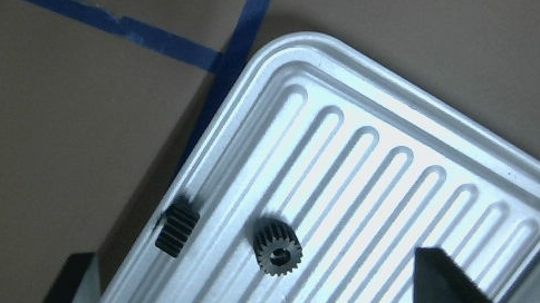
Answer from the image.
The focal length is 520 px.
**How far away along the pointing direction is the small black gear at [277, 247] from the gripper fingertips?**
7.5 cm

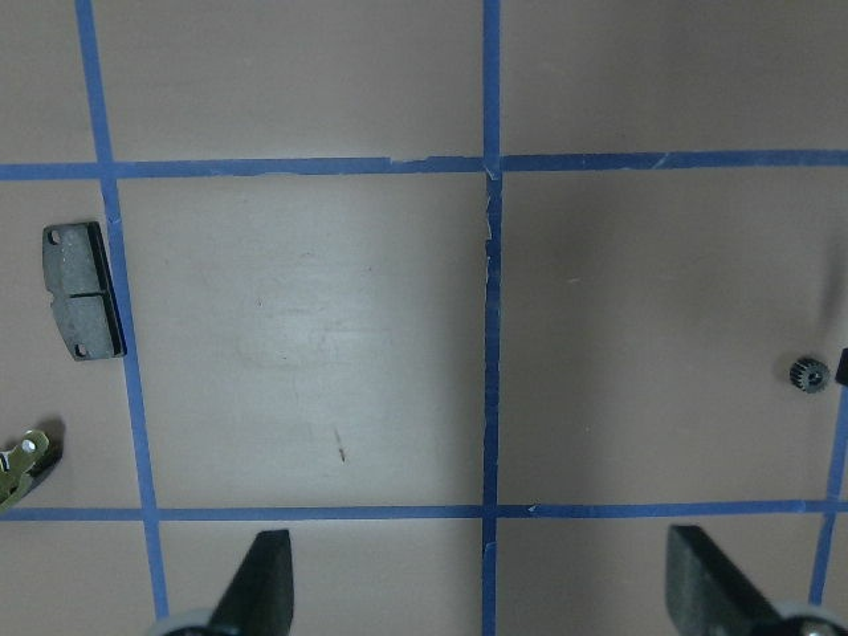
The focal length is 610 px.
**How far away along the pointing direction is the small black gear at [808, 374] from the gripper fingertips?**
25.0 cm

